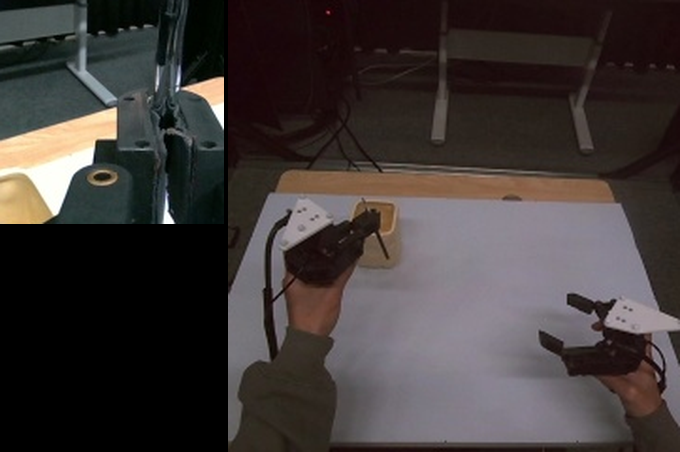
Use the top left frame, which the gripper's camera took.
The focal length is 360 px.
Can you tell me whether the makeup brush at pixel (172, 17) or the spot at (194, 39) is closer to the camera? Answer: the makeup brush at pixel (172, 17)
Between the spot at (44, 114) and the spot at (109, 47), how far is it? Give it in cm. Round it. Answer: approximately 87 cm
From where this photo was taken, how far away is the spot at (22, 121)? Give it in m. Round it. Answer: approximately 1.60 m
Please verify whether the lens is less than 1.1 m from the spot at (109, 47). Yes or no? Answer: no
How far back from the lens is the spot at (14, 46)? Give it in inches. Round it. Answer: approximately 89 in
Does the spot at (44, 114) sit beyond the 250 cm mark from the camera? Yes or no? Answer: no
